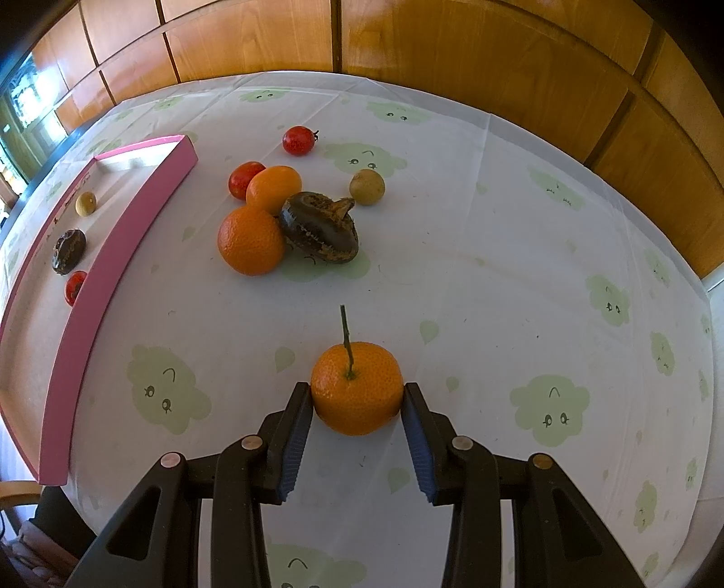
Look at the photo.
For a grab at the centre of this view, which way should the robot correct to get the red fruit seen at column 240, row 178, right or left?
1: right
2: left
2: left

If a detector's box slid from the orange seen at column 250, row 241 onto the small tan fruit seen at column 368, row 184 by mistake, did it slide right or left?
1: left
2: right
2: right

Using pixel coordinates with the origin at the top-left corner, does the small tan fruit seen at column 368, row 184 have a smaller x value than the red fruit seen at column 240, row 178?
1: no
2: yes
1: no

Would swinging the camera right bring the orange seen at column 250, row 241 closer to the middle of the image?
1: yes
2: no
2: no

